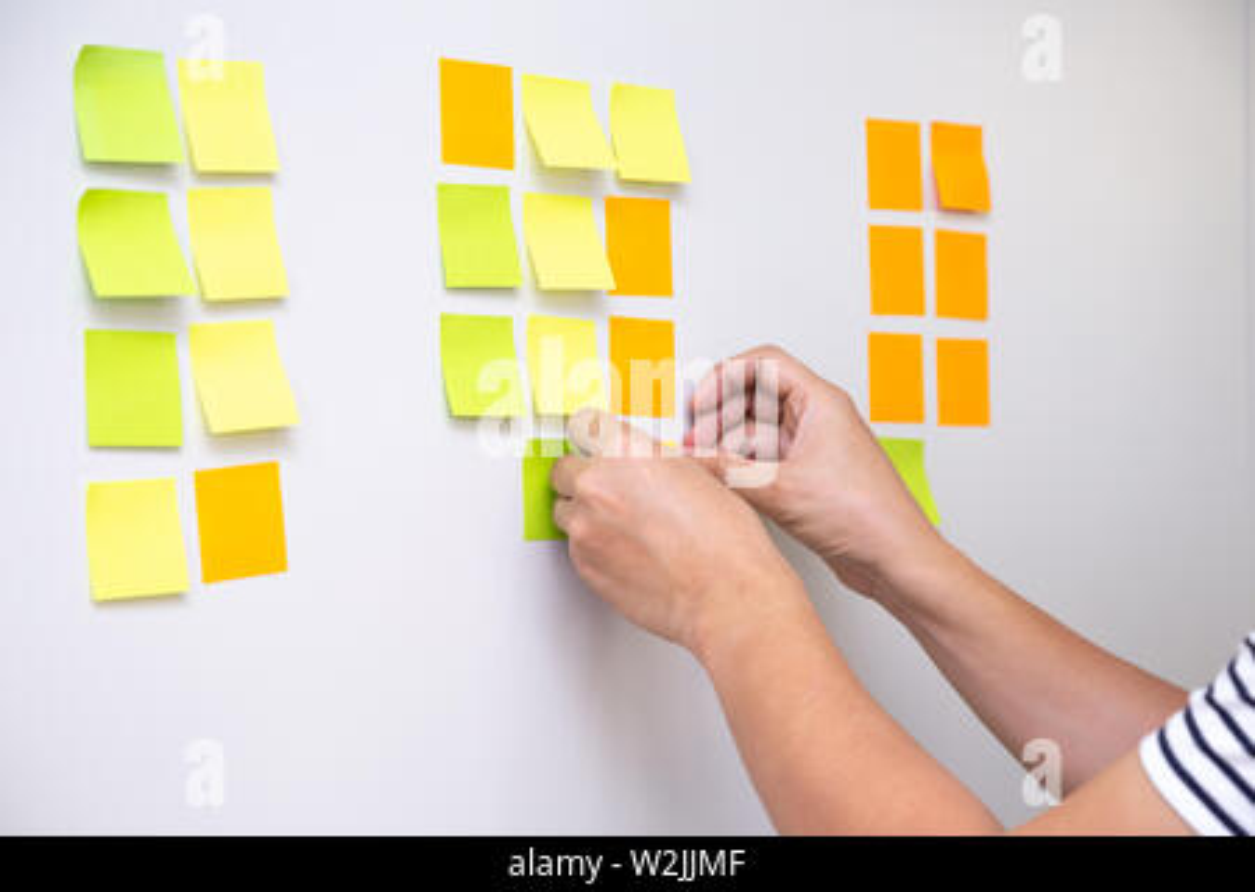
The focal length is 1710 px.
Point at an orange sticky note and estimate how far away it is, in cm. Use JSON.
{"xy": [241, 522], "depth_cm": 113.8}
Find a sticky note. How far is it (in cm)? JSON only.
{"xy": [135, 539], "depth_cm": 110.6}
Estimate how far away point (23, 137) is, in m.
1.085
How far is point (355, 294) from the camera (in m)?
1.172
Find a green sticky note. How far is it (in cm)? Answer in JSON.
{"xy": [126, 107], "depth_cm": 110.8}
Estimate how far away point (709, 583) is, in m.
1.084
